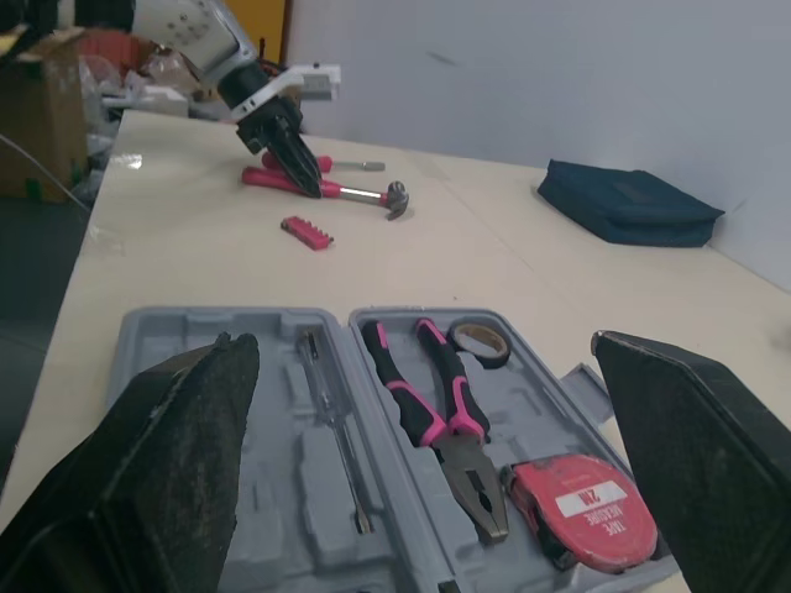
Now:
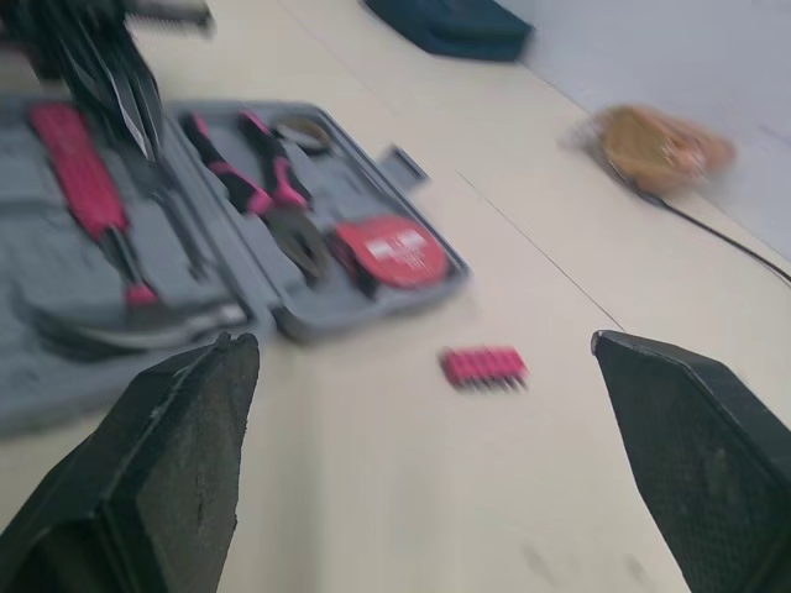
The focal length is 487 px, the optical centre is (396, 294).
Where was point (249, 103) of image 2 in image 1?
[427, 311]
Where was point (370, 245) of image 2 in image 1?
[557, 496]
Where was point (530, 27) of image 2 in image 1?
[720, 212]
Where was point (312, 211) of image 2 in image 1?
[489, 443]
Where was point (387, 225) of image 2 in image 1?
[577, 469]
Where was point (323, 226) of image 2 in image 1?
[501, 464]
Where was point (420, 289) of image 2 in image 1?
[625, 570]
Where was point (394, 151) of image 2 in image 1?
[580, 368]
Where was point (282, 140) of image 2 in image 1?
[459, 352]
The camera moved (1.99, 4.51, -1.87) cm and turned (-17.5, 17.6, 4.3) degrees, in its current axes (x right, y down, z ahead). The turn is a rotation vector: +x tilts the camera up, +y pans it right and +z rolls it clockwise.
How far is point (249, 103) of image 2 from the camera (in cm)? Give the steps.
In image 1: (427, 311)
Lens distortion: small
Corrected for the turn = (427, 311) rotated by (17.5, -17.6, -4.3) degrees = (267, 159)
Parallax in y = 159 - 103 = 56 px
Pixels from centre = 159 - 294 = -135 px
Depth = (focal length · move down - pixels from centre · move ahead) / parallax = (487 · 4.51 - (-135) · (-1.87)) / 56 = (2196.37 - 252.45) / 56 = 1943.92 / 56 = 34.7 cm
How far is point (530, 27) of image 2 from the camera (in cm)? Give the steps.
In image 1: (720, 212)
Lens distortion: small
Corrected for the turn = (720, 212) rotated by (17.5, -17.6, -4.3) degrees = (545, 50)
Parallax in y = 50 - 27 = 23 px
Pixels from centre = 50 - 294 = -244 px
Depth = (focal length · move down - pixels from centre · move ahead) / parallax = (487 · 4.51 - (-244) · (-1.87)) / 23 = (2196.37 - 456.28) / 23 = 1740.09 / 23 = 75.7 cm
